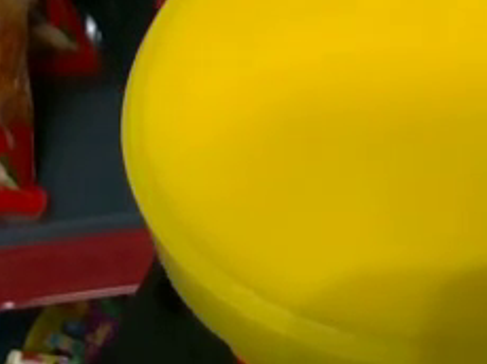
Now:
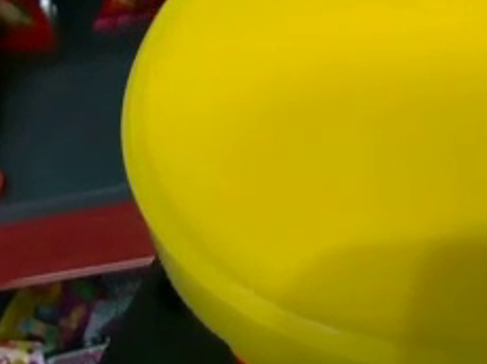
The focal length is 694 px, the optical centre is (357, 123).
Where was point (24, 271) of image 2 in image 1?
[59, 288]
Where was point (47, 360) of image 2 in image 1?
out of view
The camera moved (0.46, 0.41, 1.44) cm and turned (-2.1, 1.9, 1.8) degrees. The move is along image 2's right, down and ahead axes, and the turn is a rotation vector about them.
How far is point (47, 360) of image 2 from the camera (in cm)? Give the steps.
Match in image 1: out of view, so can't triangulate
Depth ≈ 73.0 cm
